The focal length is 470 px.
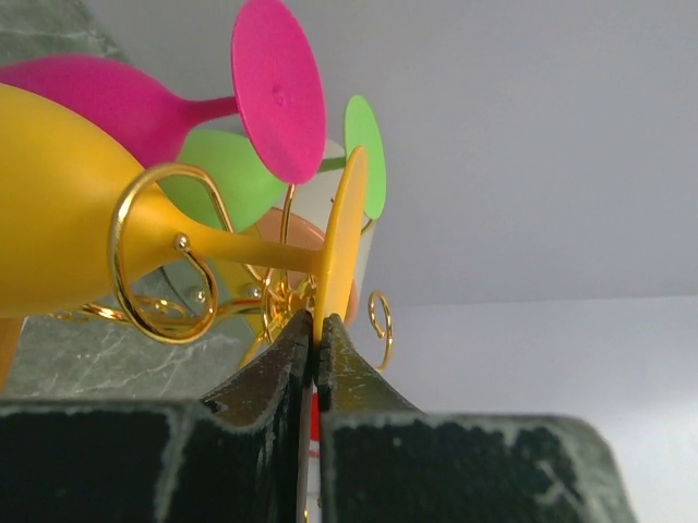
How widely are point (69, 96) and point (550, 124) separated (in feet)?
1.783

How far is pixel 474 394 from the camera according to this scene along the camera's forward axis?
0.900 meters

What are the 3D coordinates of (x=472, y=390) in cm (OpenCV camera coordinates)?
(23.7, 24.8, 90.6)

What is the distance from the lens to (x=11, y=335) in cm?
39.3

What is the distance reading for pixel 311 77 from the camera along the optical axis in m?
0.217

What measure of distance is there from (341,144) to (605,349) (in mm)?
622

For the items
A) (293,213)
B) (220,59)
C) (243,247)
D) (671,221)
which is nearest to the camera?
(243,247)

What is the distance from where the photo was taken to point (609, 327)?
2.913ft

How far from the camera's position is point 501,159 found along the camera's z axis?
0.647 m

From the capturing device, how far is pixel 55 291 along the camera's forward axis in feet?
0.454

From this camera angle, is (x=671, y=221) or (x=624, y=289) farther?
(x=624, y=289)

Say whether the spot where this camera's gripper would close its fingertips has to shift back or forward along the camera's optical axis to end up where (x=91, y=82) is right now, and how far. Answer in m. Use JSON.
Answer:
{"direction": "forward", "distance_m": 0.057}

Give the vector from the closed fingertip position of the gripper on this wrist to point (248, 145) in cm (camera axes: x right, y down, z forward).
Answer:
(-5.6, -9.4, 15.5)

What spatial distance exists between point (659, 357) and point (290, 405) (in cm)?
95.1

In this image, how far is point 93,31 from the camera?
0.523 metres

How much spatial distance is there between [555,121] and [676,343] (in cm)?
52.0

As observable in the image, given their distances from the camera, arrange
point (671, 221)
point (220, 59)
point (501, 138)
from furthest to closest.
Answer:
point (671, 221) > point (501, 138) > point (220, 59)

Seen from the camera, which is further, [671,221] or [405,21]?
[671,221]

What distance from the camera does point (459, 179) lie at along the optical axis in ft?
2.253

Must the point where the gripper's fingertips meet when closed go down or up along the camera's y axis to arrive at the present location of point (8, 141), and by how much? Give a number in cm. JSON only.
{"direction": "up", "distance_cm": 5.2}

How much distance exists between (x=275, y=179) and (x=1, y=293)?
7.41 inches

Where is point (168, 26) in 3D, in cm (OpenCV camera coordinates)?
(-20.7, -27.0, 53.4)

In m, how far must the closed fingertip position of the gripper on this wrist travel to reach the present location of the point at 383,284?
0.833

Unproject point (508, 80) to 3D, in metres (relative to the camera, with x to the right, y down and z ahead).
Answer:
(0.183, -0.209, 0.543)

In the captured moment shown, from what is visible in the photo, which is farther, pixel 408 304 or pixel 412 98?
pixel 408 304

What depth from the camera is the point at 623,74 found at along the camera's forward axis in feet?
1.706

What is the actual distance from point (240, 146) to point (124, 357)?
0.349 metres
